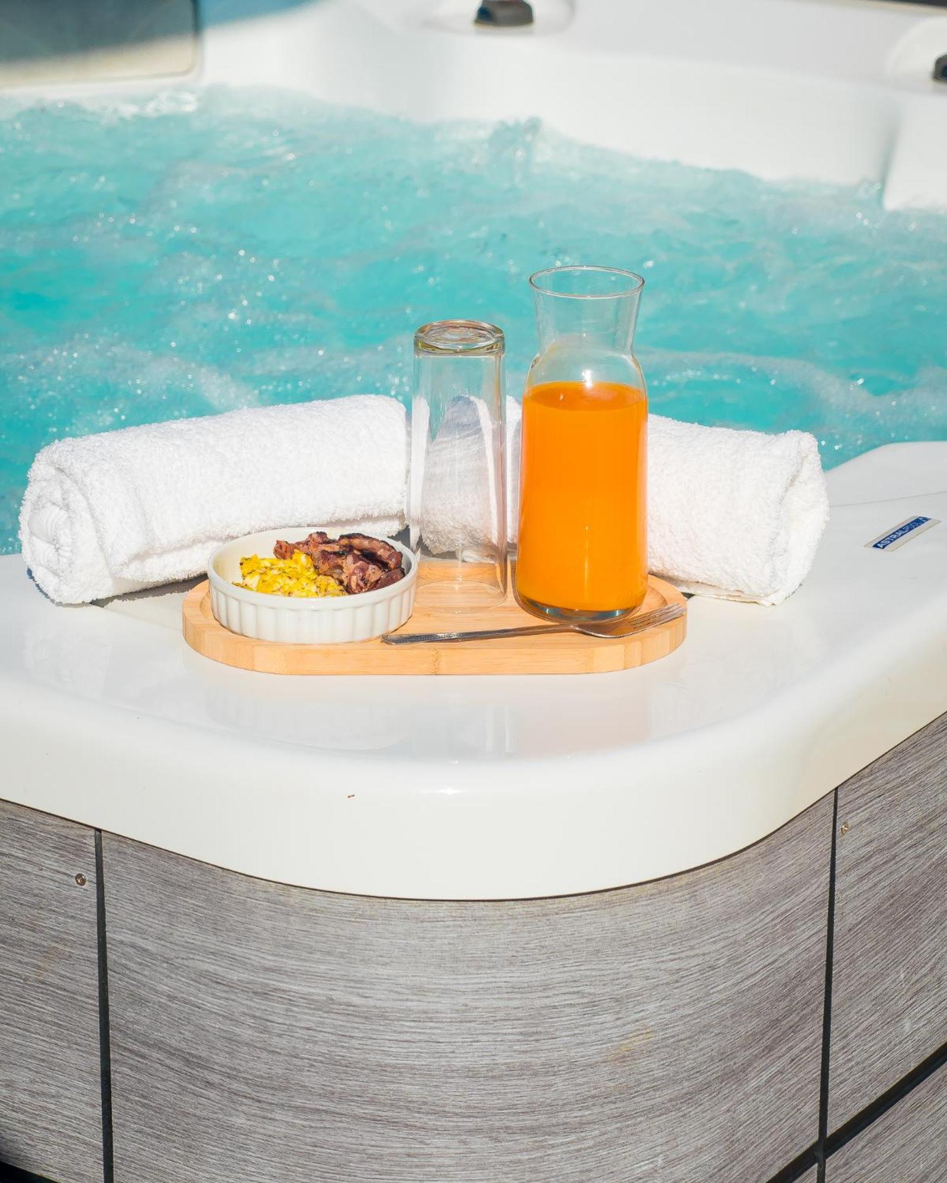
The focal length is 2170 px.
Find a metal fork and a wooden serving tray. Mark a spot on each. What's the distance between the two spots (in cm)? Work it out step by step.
Metal fork: pixel (540, 629), depth: about 138.3 cm
Wooden serving tray: pixel (439, 655), depth: about 135.7 cm
Offset across the image: about 6.6 cm
Depth offset = 138.3 - 135.7 = 2.6 cm
Total distance = sqrt(offset across the image^2 + depth offset^2) = sqrt(6.6^2 + 2.6^2) = 7.1 cm
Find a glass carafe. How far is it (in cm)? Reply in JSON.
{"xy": [583, 448], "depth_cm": 136.6}
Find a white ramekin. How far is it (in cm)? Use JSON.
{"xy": [304, 610], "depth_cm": 134.4}
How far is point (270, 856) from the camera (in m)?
1.261
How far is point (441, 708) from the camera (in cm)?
131.7
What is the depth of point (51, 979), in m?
1.384
